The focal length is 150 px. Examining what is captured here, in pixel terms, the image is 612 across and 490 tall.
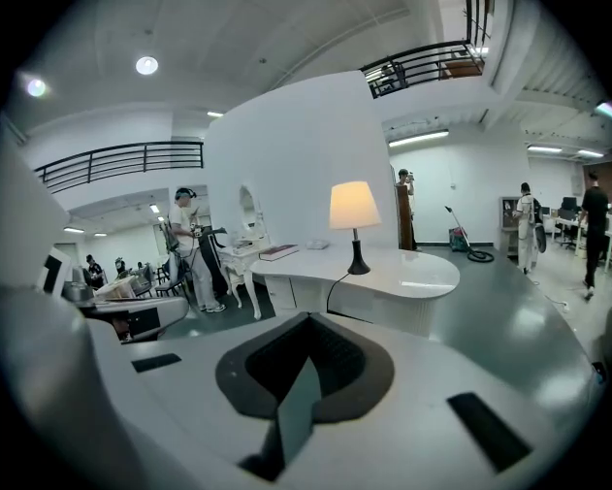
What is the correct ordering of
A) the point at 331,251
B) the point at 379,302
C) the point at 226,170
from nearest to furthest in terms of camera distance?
the point at 379,302 < the point at 331,251 < the point at 226,170

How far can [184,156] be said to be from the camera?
2874 millimetres

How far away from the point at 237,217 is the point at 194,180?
236.3cm

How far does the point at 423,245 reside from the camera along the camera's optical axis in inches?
110.68

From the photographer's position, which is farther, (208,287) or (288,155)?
(208,287)

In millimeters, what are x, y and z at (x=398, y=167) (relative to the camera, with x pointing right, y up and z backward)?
(2062, 1737, -2729)

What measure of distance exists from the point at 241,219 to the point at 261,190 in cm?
69.4

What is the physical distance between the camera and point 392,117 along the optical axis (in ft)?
5.410

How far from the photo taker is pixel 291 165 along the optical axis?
1254 mm

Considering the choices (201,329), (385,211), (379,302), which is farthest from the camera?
(201,329)

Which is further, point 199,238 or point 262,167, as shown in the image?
point 199,238

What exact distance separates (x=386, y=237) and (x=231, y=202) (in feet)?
7.591

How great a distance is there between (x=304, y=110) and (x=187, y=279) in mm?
3280

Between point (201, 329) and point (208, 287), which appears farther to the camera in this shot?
point (208, 287)

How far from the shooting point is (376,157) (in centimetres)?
79.7

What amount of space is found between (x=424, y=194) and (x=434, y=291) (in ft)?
10.844

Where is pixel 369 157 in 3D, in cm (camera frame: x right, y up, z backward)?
(40.9, 56.8, -82.6)

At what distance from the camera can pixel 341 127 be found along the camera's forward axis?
2.841 feet

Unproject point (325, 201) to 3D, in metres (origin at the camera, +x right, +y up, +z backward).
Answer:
(0.153, 0.346, -1.125)

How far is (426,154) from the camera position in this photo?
7.410ft

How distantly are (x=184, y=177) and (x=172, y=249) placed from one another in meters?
2.712

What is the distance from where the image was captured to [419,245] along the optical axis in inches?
112.85

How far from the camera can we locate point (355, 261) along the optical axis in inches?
23.76
